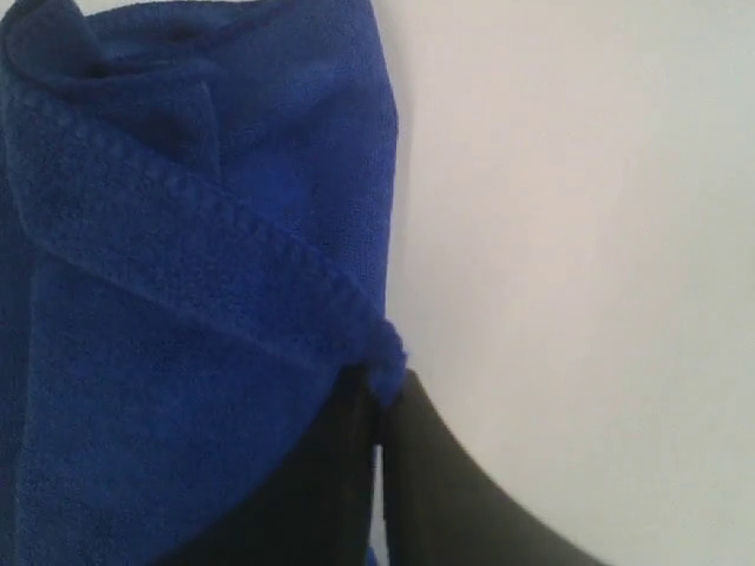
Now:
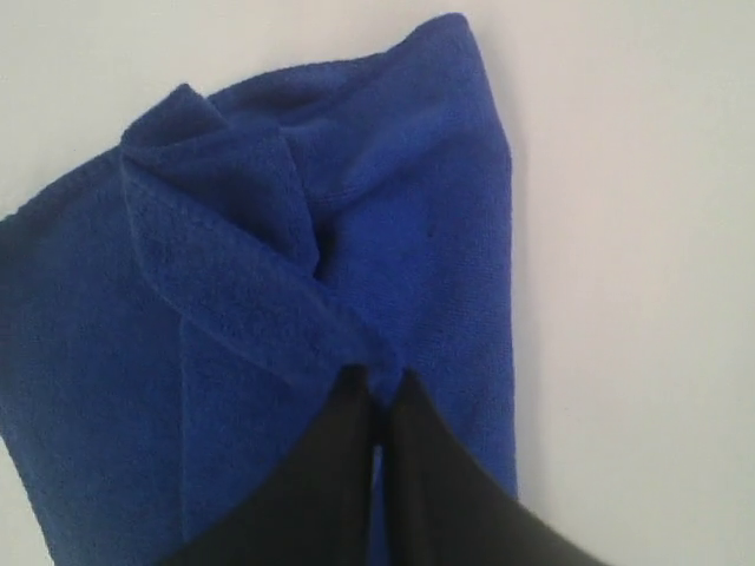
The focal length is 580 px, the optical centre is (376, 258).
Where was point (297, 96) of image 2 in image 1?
[175, 30]
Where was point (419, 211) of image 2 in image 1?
[300, 168]
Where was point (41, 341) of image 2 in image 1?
out of view
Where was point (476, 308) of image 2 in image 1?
[351, 271]
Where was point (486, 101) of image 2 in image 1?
[376, 62]
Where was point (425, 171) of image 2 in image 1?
[309, 127]
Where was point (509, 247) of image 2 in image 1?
[388, 212]
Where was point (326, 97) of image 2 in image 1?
[207, 35]
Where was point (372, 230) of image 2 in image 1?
[248, 183]
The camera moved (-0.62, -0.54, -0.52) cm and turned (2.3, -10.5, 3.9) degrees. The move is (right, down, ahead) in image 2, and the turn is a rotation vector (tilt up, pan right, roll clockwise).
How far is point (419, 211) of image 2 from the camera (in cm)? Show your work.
Match in image 1: (300, 168)
Lens distortion: small
Corrected for the turn = (300, 168) rotated by (-2.3, 10.5, -3.9) degrees = (402, 194)
Shift in x = 402 − 419 = -17 px
Pixels from centre = 402 − 376 = 26 px
Depth = (focal length × move right − pixels from centre × move ahead) ÷ shift = (580 × (-0.62) − 26 × (-0.52)) ÷ (-17) = (-359.6 − (-13.52)) ÷ (-17) = -346.08 ÷ (-17) = 20.4 cm
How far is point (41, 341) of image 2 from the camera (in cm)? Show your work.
Match in image 1: out of view, so can't triangulate
Depth ≈ 23.2 cm
